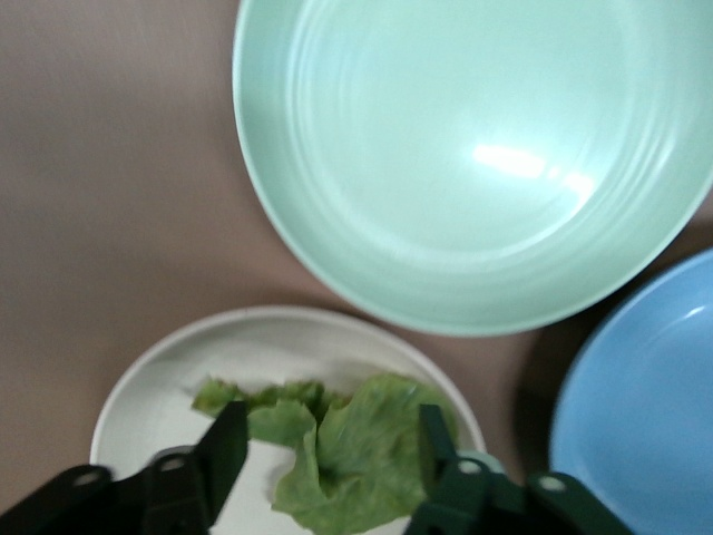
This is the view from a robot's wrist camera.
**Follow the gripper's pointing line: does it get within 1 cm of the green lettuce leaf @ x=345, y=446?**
No

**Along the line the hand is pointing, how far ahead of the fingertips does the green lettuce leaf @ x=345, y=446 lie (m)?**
0.052 m

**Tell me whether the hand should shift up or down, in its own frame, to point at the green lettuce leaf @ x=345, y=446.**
Down

